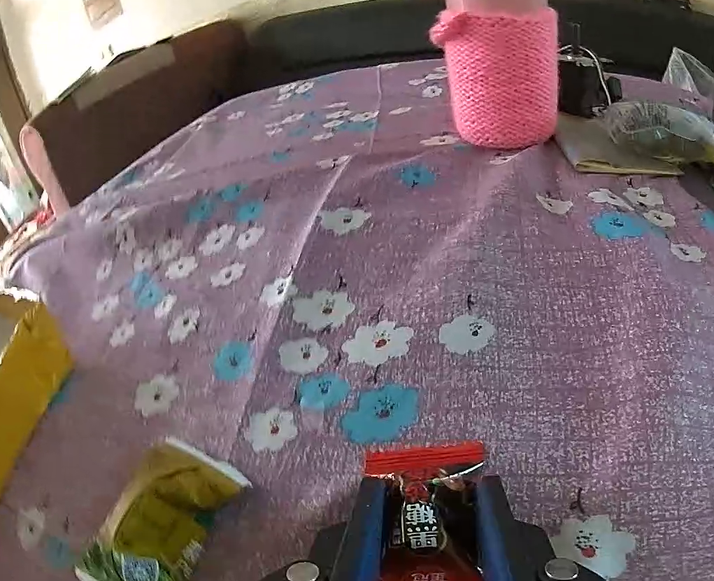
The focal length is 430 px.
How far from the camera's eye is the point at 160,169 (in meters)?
0.445

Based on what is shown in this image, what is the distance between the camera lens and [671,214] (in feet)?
0.636

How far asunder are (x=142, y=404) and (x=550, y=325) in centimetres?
17.9

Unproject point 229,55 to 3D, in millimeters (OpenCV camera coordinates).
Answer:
(-550, -980, 1533)

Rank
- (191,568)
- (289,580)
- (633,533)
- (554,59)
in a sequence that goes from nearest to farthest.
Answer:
(289,580) → (633,533) → (191,568) → (554,59)

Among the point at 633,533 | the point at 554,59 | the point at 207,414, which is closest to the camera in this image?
the point at 633,533

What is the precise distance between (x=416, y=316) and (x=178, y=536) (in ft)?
0.395

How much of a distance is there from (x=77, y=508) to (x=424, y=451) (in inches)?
6.01

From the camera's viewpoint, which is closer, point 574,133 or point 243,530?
point 243,530

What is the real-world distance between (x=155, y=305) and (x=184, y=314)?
0.032m

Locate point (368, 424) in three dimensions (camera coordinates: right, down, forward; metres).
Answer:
(0.004, 0.045, 0.140)

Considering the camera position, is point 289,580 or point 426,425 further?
point 426,425

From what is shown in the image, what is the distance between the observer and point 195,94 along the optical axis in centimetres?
144.2

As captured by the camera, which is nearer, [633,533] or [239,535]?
[633,533]

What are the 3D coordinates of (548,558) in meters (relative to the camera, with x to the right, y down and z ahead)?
(0.039, 0.055, 0.071)

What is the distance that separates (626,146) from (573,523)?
0.845 feet

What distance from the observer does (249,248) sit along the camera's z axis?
242 mm

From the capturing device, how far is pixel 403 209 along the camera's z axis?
0.233 m

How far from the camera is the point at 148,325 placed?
0.219m

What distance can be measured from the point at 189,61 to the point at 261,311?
1.603 metres

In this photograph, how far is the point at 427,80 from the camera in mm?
436

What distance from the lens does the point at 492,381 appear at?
0.463ft

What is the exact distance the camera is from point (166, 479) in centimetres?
11.9
